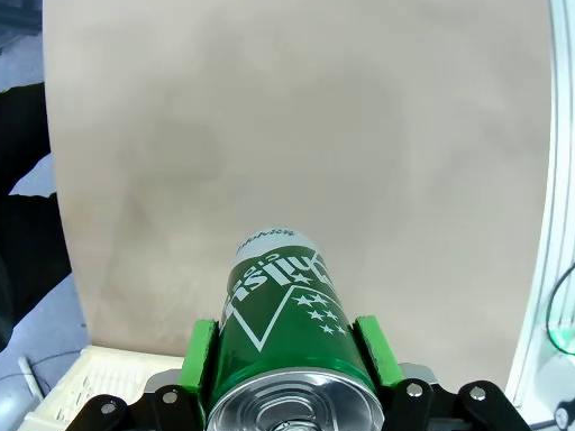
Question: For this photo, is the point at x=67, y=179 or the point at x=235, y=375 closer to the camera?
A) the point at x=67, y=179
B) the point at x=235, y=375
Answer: B

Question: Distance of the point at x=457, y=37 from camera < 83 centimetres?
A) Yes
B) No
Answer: A

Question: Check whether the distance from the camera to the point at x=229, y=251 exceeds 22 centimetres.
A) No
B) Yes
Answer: B

